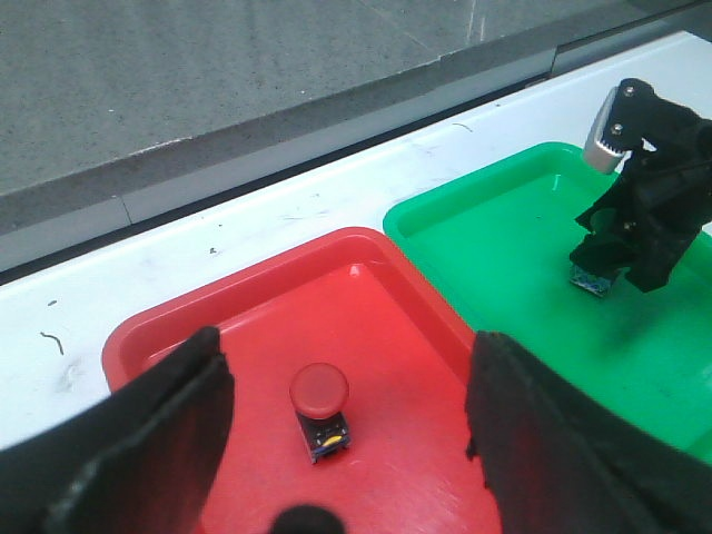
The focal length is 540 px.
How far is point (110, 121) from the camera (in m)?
0.528
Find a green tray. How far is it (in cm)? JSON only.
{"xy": [491, 236], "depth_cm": 55.5}
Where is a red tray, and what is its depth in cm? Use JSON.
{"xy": [342, 300], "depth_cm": 49.6}
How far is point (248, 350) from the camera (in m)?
0.459
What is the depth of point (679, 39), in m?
0.865
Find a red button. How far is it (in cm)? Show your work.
Pixel: (319, 386)
Opposite edges: (290, 391), (348, 391)
Size in pixels = 348 - 290 = 58 px
Actual size: about 3.7 cm
Depth = focal length * actual size / size in pixels = 540 * 3.7 / 58 = 34.4 cm
